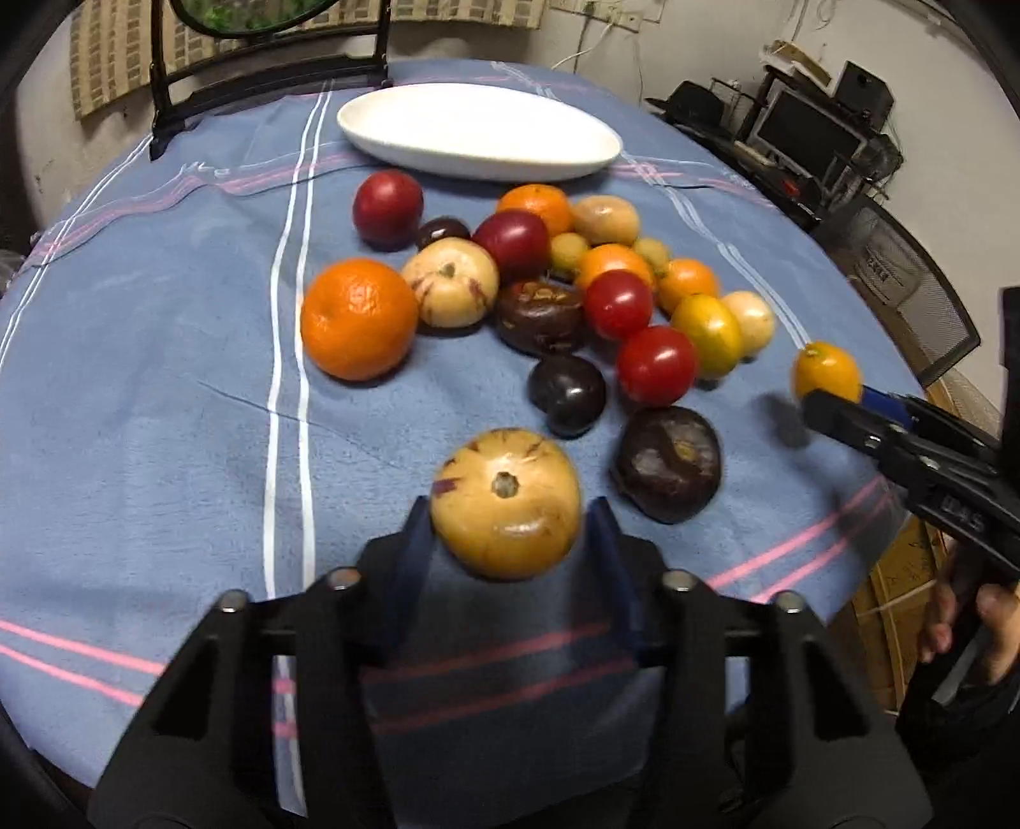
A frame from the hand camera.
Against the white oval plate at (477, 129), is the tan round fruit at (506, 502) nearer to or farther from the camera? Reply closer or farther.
Closer.
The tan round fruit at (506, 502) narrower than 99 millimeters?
Yes.
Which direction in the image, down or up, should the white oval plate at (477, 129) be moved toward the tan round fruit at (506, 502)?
Down.
